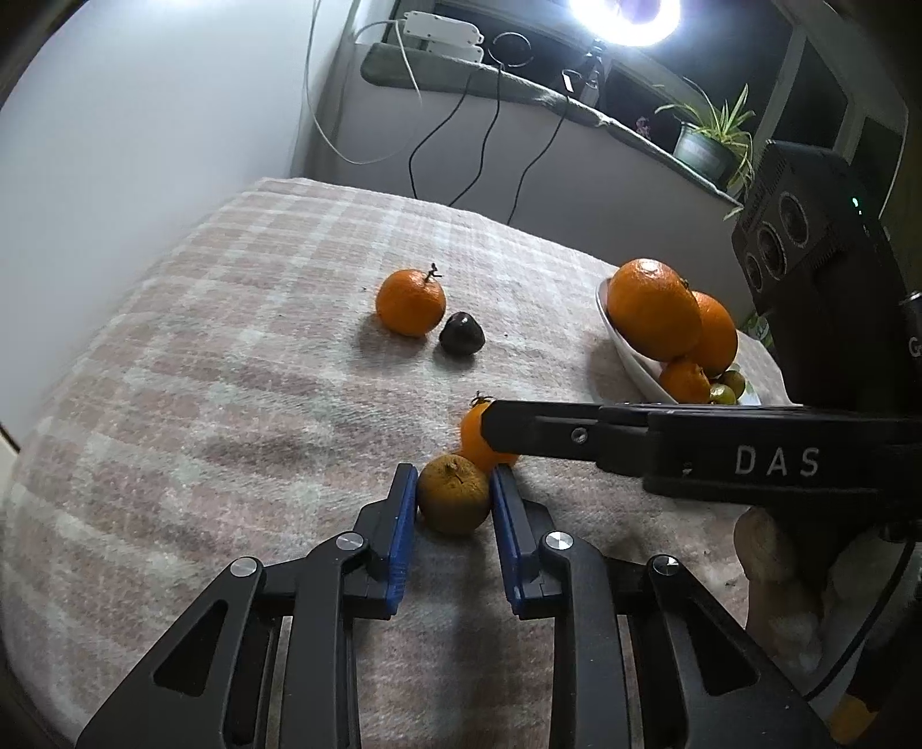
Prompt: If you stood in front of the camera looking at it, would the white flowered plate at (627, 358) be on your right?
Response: no

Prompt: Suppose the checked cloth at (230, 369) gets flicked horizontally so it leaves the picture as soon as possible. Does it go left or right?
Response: left

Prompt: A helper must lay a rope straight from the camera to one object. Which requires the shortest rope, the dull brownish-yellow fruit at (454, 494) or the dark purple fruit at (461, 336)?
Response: the dull brownish-yellow fruit

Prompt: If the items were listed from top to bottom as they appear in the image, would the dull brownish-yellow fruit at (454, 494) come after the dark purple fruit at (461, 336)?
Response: yes

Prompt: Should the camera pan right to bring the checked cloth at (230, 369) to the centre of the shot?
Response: no

